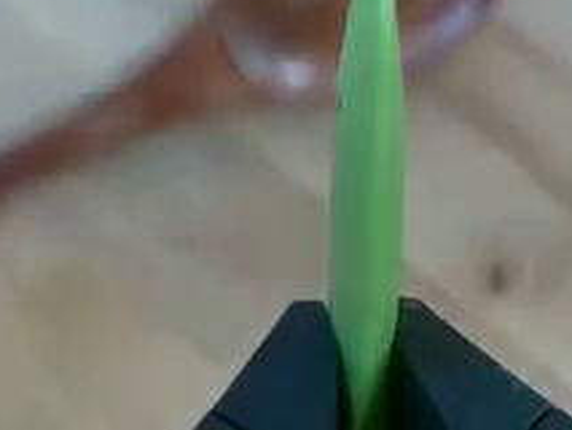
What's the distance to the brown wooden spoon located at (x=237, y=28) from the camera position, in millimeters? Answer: Close to 189 millimeters.
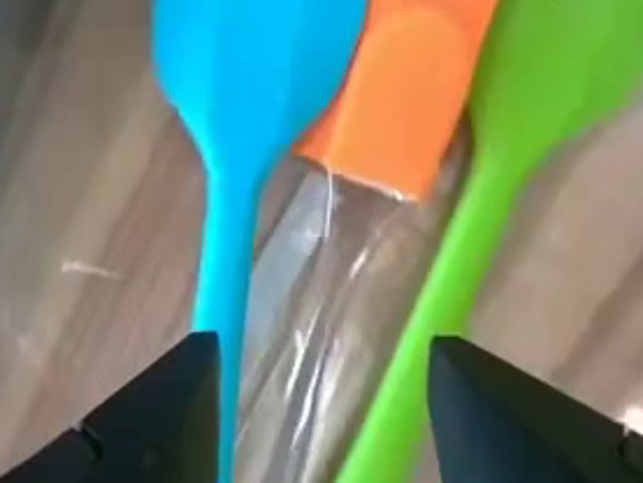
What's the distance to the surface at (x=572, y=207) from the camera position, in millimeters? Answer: Close to 160 millimeters.
